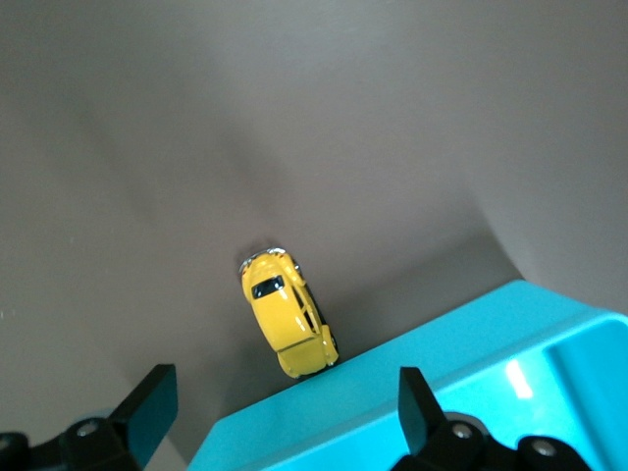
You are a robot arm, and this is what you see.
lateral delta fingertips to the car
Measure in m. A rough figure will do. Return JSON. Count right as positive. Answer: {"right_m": -0.01}
